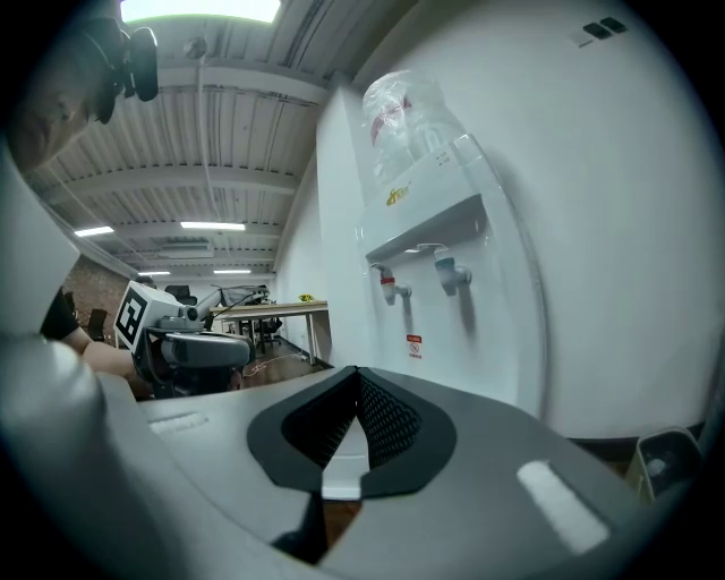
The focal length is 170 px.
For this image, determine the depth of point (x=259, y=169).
88.8 in

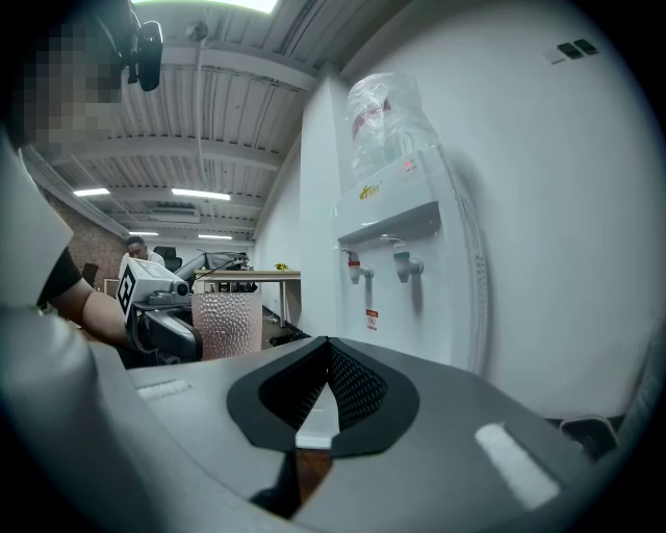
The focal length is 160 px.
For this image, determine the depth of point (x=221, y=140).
77.2 in

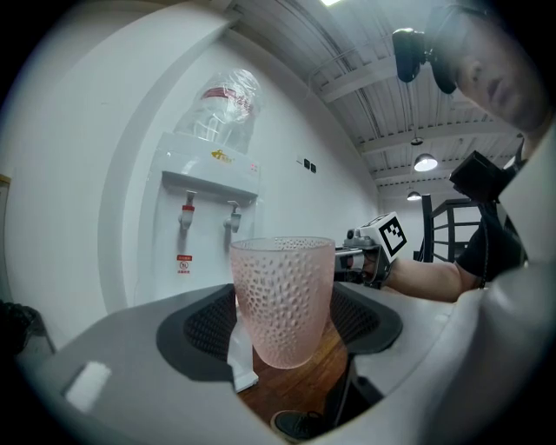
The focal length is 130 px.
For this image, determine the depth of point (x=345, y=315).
2.5 in

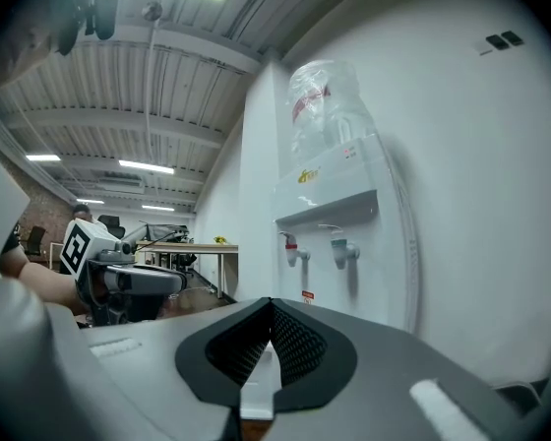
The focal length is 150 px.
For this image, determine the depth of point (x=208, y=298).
77.3 in

